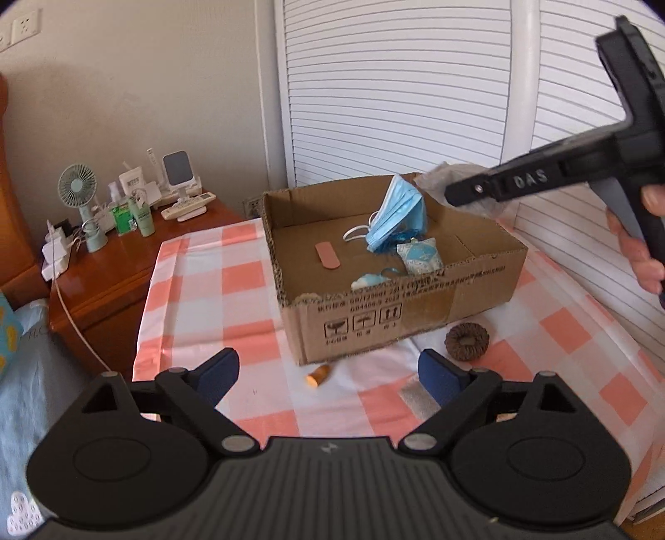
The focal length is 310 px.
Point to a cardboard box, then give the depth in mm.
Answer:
(395, 316), 266 mm

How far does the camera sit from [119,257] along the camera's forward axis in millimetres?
547

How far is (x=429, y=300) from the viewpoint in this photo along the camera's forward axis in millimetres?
267

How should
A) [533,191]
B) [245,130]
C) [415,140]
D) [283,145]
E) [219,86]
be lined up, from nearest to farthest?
[533,191], [415,140], [219,86], [245,130], [283,145]

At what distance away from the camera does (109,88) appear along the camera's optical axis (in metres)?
0.563

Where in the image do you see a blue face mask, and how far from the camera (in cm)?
(399, 216), 35.6 cm

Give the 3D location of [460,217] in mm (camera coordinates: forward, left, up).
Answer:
(386, -175, 82)

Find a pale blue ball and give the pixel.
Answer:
(366, 281)

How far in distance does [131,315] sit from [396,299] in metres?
0.519

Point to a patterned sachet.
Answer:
(418, 258)

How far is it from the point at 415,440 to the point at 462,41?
0.639m

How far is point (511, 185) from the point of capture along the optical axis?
14.9 centimetres

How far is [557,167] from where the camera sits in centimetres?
12.0

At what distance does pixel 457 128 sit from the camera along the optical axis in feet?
1.727

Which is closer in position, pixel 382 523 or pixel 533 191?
pixel 382 523

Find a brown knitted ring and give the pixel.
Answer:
(466, 342)

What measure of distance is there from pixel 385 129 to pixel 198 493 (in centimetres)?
75.6

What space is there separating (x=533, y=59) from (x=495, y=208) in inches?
14.46

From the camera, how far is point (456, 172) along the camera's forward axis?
8.60 inches

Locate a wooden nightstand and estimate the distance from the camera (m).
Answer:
[125,266], 0.521 m

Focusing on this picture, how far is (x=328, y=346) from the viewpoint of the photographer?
26.4 cm

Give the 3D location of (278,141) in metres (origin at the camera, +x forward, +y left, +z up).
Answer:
(0.997, 0.182, 0.479)

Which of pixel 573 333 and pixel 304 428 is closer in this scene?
pixel 304 428
